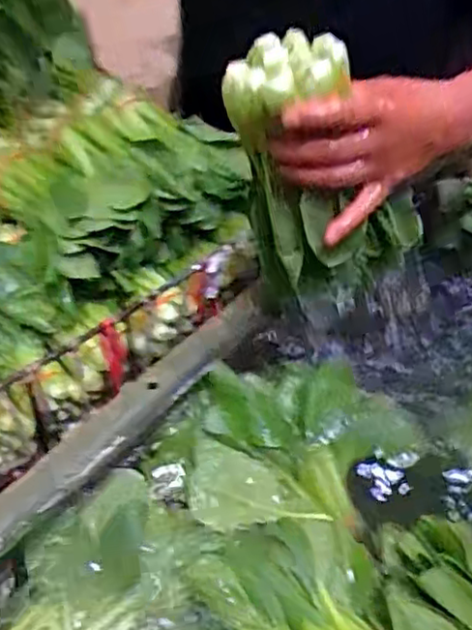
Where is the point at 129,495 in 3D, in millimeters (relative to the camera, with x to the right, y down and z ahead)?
(-95, 162, 584)

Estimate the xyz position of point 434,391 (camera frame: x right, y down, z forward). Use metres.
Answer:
(0.212, 0.083, 0.708)

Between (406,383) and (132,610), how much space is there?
0.364 m

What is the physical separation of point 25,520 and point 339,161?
0.399m

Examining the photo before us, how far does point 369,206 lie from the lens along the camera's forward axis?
0.615m

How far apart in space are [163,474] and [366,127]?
34.3 centimetres

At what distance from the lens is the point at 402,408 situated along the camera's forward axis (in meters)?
0.692

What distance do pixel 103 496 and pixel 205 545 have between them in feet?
0.329

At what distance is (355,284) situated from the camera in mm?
672

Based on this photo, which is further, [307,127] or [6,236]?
[6,236]

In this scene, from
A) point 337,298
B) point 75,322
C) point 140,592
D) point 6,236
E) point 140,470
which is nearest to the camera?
point 140,592

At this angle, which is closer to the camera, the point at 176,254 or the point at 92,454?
the point at 92,454

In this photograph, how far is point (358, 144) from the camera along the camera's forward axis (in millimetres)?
575

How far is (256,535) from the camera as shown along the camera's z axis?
0.576 metres

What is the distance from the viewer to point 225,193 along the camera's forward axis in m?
0.835

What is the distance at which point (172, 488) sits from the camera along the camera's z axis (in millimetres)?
596

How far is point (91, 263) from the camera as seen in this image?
2.494 ft

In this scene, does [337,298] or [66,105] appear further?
[66,105]

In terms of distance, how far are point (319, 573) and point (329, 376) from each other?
0.701 ft

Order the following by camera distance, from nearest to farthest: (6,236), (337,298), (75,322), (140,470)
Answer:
(140,470), (337,298), (75,322), (6,236)

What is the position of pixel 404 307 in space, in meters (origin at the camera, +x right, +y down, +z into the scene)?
(0.184, -0.006, 0.738)

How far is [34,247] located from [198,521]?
379mm

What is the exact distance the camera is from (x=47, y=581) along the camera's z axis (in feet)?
1.740
